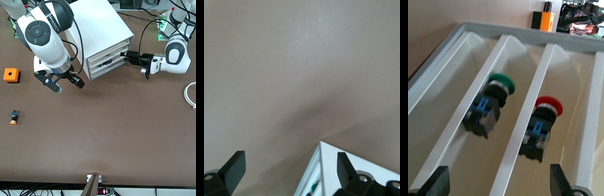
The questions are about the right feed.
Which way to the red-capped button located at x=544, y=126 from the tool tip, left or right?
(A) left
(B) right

B

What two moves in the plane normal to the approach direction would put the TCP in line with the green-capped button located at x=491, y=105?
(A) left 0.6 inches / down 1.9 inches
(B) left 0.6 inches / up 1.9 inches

B

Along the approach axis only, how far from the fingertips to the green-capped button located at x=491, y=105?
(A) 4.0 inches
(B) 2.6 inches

B

